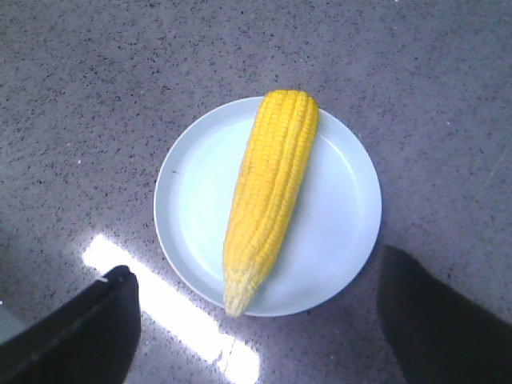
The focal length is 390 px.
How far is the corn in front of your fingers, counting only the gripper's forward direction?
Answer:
Around 17.0 cm
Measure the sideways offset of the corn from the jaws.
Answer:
0.7 cm right
